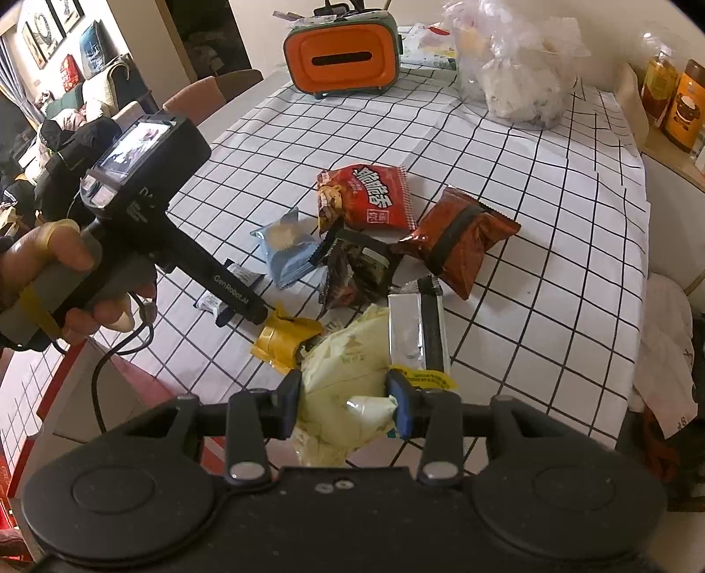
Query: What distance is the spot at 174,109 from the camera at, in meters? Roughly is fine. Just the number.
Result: 0.63
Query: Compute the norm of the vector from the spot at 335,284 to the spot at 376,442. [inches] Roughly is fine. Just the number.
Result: 5
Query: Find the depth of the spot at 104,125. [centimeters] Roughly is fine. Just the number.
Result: 123
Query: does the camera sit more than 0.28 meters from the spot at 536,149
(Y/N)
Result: Y
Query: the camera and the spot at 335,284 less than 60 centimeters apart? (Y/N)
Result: Y
